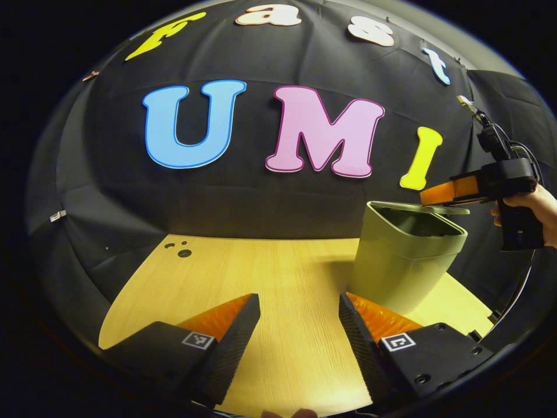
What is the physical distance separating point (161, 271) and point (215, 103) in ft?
1.887

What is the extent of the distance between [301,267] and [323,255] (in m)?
0.106

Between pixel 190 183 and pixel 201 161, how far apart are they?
3.63 inches

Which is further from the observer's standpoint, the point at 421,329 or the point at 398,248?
the point at 398,248

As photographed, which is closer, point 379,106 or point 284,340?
point 284,340

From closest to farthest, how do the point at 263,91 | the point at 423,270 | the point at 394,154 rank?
the point at 423,270 → the point at 263,91 → the point at 394,154

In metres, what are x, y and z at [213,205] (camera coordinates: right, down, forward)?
(-0.215, -0.015, 0.590)

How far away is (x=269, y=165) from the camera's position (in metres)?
0.535

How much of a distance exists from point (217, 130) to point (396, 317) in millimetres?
564

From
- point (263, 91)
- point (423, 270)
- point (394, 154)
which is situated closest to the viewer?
point (423, 270)

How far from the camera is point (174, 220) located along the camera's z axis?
61.3 cm

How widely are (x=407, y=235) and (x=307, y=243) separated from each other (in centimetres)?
46.9

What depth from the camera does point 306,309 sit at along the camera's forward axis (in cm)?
38.2

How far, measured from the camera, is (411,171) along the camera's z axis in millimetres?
566

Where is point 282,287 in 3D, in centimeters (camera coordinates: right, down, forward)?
(0.6, 23.8, 46.0)

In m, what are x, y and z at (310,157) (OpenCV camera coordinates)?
(0.092, -0.176, 0.533)

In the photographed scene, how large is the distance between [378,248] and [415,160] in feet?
1.635

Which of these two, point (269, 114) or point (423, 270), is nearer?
point (423, 270)

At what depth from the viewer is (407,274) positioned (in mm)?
252

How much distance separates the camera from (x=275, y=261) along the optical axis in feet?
1.866

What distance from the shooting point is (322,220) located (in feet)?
2.113

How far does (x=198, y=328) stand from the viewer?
8.4 centimetres

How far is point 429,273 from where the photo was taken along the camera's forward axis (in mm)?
251
